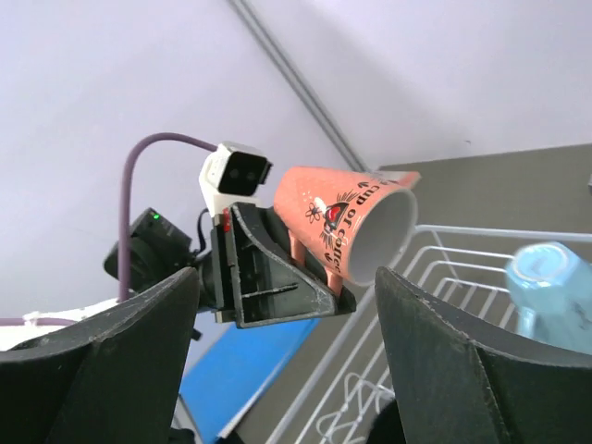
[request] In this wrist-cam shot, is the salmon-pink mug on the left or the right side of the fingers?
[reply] Right
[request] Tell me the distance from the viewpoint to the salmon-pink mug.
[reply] Approx. 208mm
